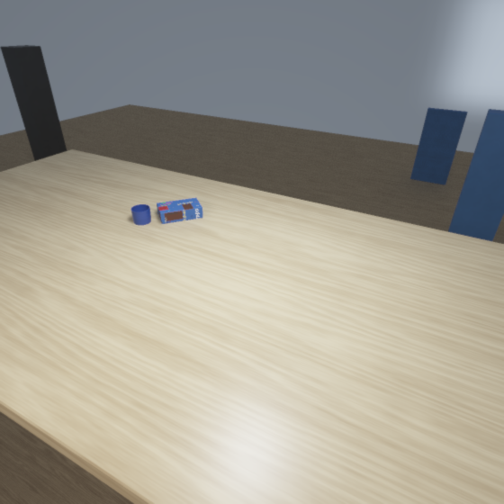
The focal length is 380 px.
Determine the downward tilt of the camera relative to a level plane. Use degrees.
32
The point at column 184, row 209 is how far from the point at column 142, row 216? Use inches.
4
